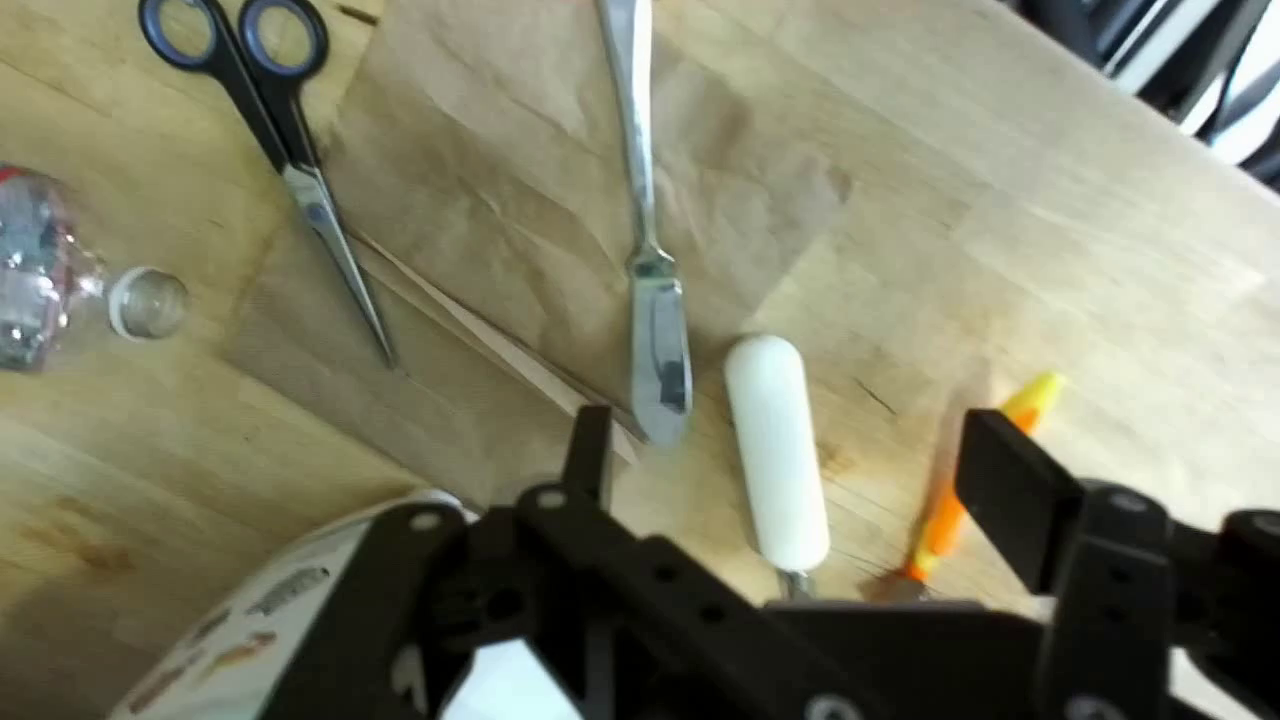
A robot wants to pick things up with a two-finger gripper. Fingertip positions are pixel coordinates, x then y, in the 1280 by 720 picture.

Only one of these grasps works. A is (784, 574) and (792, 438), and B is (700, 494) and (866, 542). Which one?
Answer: B

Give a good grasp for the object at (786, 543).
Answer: [[717, 461], [839, 443]]

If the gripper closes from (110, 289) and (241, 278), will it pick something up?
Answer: Yes

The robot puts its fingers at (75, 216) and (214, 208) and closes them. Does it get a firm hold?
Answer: No

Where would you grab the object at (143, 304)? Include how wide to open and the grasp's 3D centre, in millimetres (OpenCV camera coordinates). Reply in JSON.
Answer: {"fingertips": [[128, 204], [211, 363]], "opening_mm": 68, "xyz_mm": [-187, -30, 291]}

